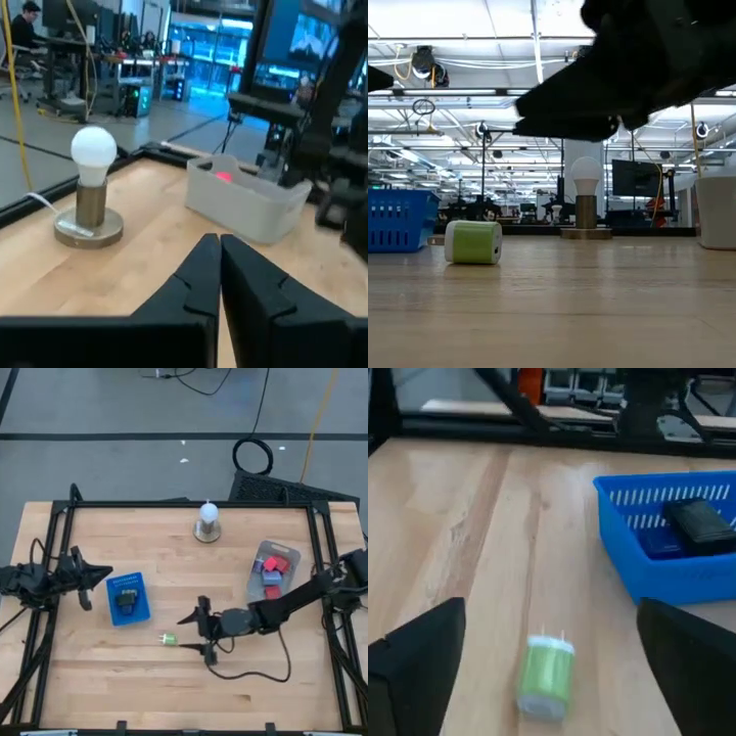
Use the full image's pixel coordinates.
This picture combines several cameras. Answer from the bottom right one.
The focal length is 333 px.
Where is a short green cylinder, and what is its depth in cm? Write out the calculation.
Pixel: (544, 676)
Endpoints: (521, 673), (571, 682)
Apparent span = √((571 - 521)² + (682 - 673)²) = 51 px
Physical span ≈ 2.7 cm
Distance from the camera = focal length × physical span / apparent span = 333 × 2.7 / 51 = 17.6 cm
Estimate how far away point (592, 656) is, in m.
0.217
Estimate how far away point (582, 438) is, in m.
0.461
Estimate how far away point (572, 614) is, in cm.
24.3
